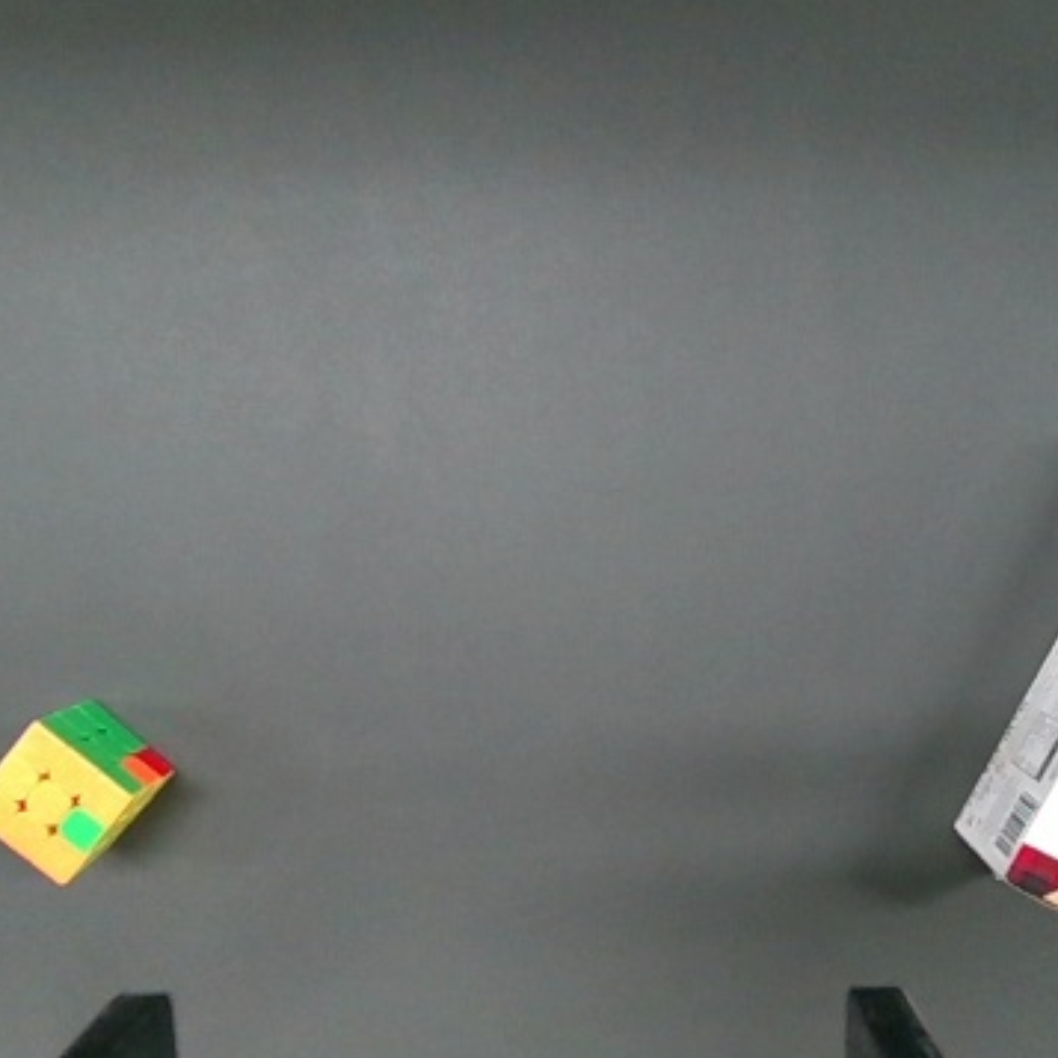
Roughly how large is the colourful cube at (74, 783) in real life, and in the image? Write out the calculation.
Actual span: about 7.6 cm
Edge pixels: (15, 853), (125, 725)
Apparent span = sqrt((125 - 15)^2 + (853 - 725)^2) = 169 px
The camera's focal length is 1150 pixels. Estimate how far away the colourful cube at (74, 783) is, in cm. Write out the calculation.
Distance from the camera = focal length * actual span / apparent span = 1150 * 7.6 / 169 = 51.7 cm
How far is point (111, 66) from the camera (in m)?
0.54
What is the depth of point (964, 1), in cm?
53.1
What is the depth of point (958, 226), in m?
0.54
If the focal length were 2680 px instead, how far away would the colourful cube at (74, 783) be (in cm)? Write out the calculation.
Distance from the camera = focal length * actual span / apparent span = 2680 * 7.6 / 169 = 120.5 cm
